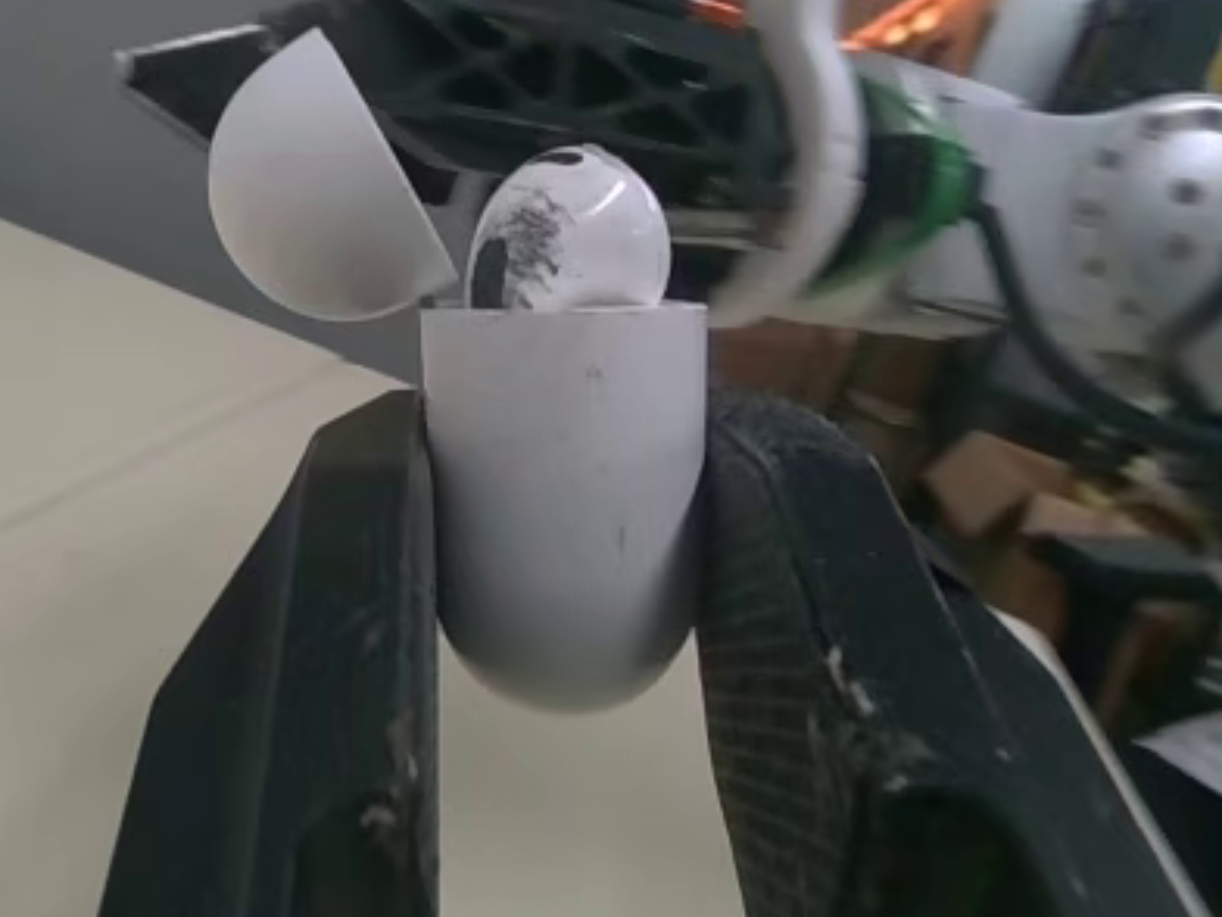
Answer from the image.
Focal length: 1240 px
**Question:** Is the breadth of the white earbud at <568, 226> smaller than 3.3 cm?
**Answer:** Yes

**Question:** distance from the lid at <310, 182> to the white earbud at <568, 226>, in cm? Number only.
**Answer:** 3

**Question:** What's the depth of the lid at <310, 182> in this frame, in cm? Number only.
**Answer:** 10

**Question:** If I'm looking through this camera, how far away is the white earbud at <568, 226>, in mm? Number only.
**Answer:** 85

